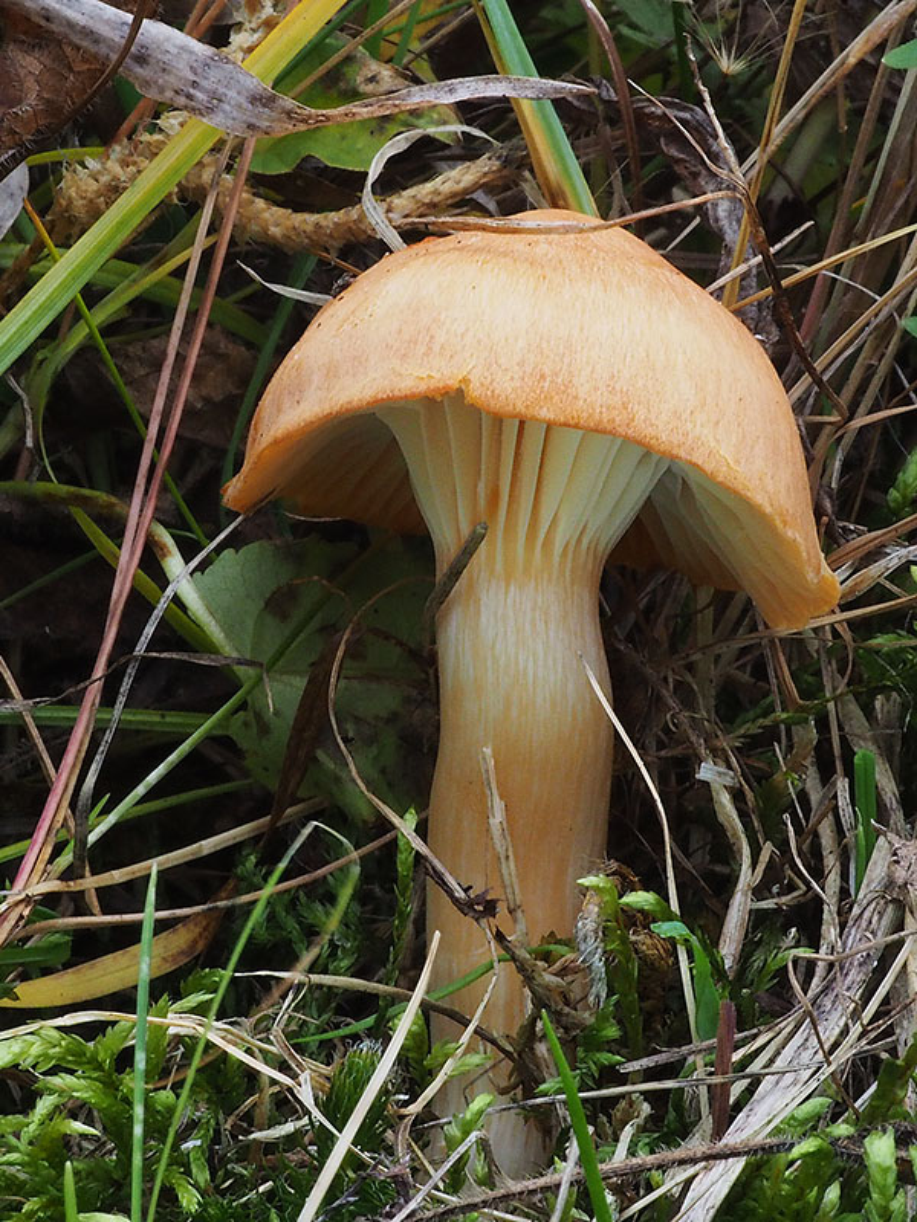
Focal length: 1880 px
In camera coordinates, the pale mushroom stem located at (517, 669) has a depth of 0.17 meters.
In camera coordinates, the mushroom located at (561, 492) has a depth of 0.16 meters.
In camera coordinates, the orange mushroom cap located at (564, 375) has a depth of 0.14 meters.
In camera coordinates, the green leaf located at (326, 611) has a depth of 0.19 meters.
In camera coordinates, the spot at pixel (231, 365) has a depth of 0.20 meters.
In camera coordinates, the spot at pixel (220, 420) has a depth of 0.20 meters.
